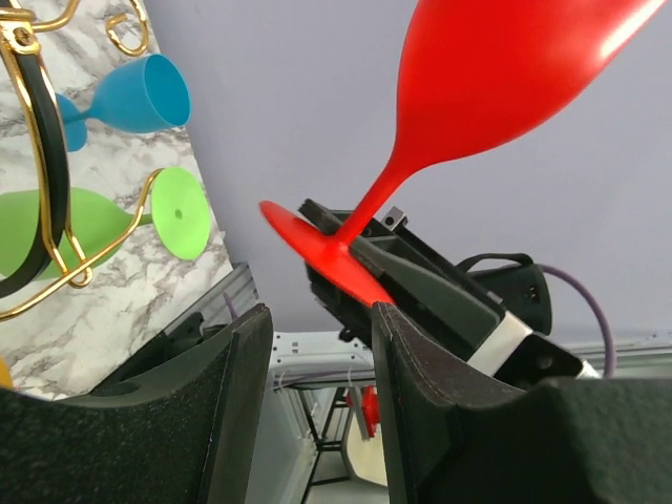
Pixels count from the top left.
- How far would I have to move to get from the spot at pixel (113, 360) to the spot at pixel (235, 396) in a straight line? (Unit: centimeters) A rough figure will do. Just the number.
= 54
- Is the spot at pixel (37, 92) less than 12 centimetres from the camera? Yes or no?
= No
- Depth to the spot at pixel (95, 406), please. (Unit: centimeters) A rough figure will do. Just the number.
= 4
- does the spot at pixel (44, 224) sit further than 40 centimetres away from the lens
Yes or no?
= No
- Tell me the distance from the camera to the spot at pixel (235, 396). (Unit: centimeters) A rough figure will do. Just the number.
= 9
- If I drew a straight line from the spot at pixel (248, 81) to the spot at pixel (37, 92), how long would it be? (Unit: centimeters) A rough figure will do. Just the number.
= 62
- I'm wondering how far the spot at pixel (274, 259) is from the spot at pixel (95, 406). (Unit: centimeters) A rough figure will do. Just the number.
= 85
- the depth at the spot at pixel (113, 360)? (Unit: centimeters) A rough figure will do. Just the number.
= 55
